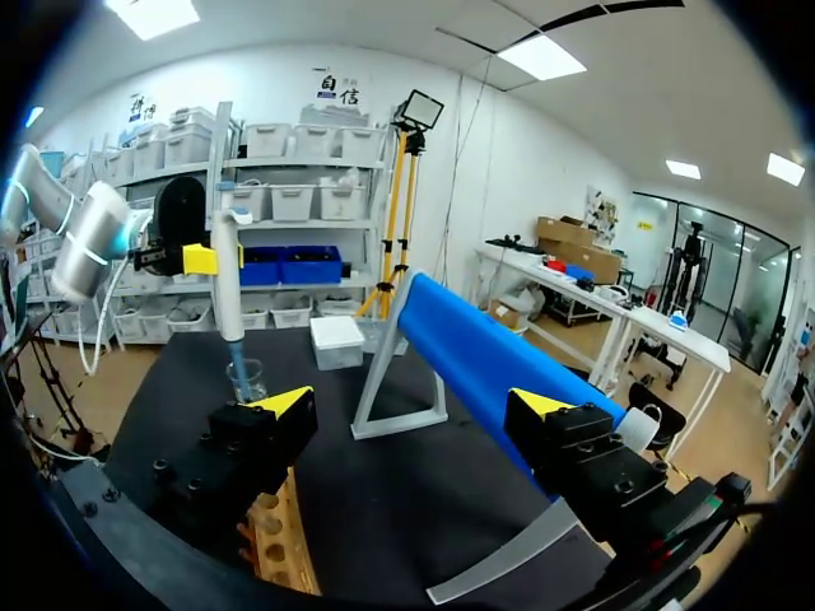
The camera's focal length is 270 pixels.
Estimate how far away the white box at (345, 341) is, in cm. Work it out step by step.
True span ~ 10.4 cm
Endpoints: (313, 345), (363, 339)
Apparent span = sqrt((363 - 313)**2 + (345 - 339)**2) = 50 px
Distance = focal length * true span / apparent span = 270 * 10.4 / 50 = 56.2 cm
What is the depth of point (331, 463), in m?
0.324
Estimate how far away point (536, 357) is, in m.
0.157
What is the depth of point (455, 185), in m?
2.468
